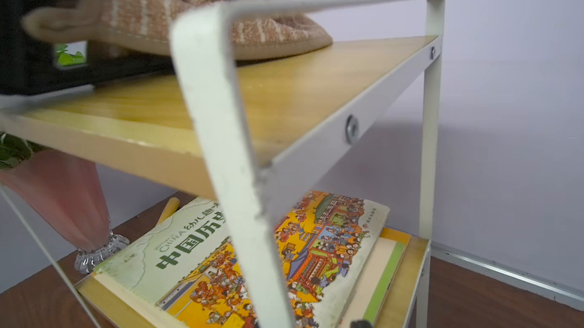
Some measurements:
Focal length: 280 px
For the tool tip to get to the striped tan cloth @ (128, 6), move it 8.9 centimetres to the left, 9.4 centimetres up and 10.1 centimetres forward.
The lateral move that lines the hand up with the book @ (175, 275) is 11.5 centimetres to the left.
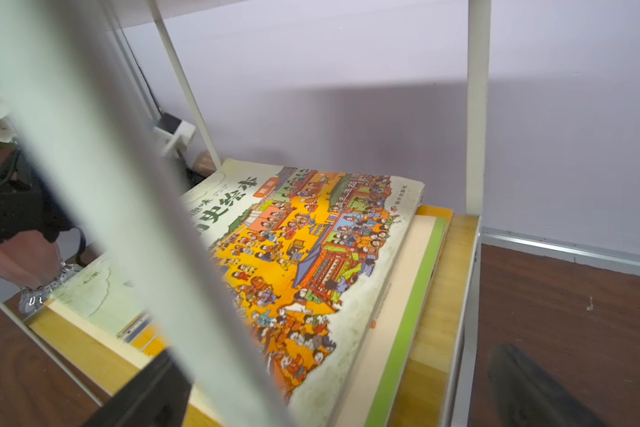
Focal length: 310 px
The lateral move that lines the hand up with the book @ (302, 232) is 1.5 centimetres to the left.
